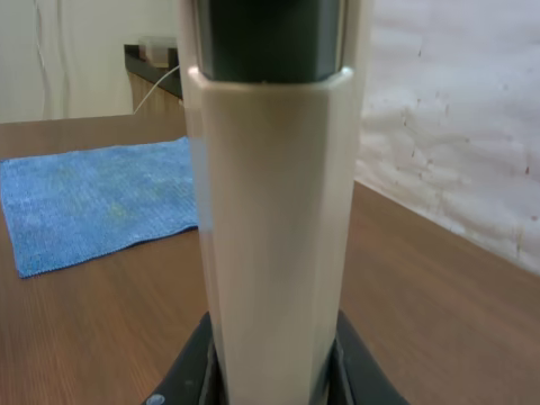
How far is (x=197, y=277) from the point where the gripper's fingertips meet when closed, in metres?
0.29

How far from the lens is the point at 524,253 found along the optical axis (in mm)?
447

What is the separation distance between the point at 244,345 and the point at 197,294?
299 mm

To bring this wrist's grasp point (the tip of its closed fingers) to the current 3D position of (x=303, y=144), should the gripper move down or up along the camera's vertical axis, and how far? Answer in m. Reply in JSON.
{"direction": "up", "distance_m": 0.039}

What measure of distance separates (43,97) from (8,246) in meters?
1.31

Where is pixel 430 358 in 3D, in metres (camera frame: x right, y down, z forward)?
(0.138, 0.134, 0.313)

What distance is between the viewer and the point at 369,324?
34.1 centimetres

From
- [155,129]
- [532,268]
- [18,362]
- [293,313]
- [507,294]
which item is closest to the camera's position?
[293,313]

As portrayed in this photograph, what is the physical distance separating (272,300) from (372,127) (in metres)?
0.57

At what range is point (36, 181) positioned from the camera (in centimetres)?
50.3

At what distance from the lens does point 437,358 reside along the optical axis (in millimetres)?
314

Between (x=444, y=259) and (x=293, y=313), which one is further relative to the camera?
(x=444, y=259)

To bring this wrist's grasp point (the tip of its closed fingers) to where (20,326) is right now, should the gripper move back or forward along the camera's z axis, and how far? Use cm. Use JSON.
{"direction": "forward", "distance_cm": 19.8}

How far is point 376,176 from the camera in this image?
23.64 inches

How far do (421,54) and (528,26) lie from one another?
0.13 metres

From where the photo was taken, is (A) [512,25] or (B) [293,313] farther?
(A) [512,25]

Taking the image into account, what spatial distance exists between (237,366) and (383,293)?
0.34 m

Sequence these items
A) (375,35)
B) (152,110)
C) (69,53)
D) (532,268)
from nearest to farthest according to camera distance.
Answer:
(532,268), (375,35), (152,110), (69,53)

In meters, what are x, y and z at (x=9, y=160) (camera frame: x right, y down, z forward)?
(-0.393, -0.063, 0.554)

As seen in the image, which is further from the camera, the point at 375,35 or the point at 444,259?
the point at 375,35

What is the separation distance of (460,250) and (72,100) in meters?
1.57

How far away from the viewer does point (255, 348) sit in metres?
0.07

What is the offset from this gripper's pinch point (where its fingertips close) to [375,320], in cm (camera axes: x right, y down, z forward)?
(9.9, 8.0, 24.7)

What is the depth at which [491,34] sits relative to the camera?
43.7 cm

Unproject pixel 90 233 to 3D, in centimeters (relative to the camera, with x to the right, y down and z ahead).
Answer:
(-20.1, 3.5, 41.2)

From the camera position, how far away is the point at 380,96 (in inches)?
22.40

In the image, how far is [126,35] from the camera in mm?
1547
